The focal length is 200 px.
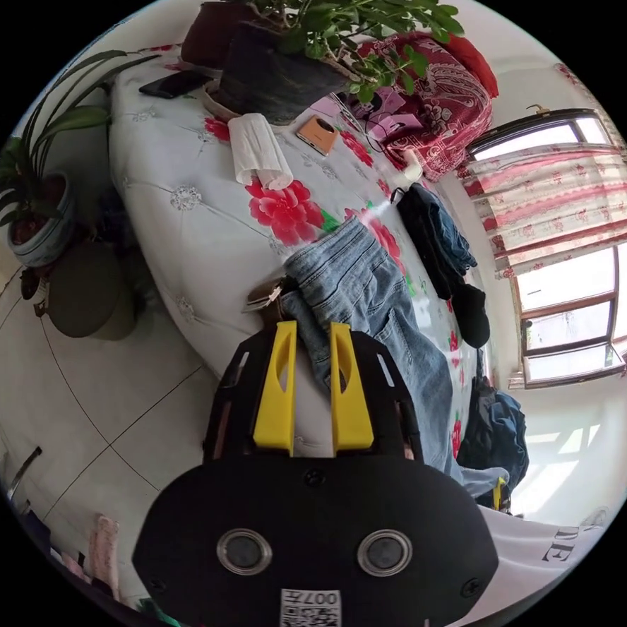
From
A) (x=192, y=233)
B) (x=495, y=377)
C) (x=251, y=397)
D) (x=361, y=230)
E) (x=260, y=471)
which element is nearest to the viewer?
(x=260, y=471)

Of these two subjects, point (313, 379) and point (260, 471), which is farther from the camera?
point (313, 379)

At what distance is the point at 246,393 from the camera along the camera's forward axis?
75mm

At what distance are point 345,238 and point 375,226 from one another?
21.5 centimetres

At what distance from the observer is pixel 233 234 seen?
22.3 centimetres

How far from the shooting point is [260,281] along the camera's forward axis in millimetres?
235

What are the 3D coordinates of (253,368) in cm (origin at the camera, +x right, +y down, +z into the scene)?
(-2.7, 2.5, 8.6)

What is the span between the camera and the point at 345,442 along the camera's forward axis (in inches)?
2.29

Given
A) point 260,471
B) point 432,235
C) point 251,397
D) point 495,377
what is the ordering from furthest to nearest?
point 495,377 > point 432,235 > point 251,397 > point 260,471

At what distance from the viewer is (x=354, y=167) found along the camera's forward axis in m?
0.46

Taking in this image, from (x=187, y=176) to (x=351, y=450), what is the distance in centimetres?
31.7

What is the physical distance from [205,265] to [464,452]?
3.964ft

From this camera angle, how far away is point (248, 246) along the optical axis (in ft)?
0.77

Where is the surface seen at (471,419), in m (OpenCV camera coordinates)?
(0.877, 0.583, 0.787)

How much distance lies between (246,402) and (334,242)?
24.6 centimetres

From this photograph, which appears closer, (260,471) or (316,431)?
(260,471)

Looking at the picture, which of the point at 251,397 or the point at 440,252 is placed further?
the point at 440,252

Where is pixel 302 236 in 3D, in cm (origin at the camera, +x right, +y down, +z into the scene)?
(-1.8, -11.9, 29.5)

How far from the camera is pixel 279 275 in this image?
0.829ft

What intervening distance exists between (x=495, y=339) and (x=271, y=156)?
10.048ft

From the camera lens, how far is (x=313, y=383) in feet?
0.82

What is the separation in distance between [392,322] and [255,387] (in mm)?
310

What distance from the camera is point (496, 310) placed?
177.7 centimetres
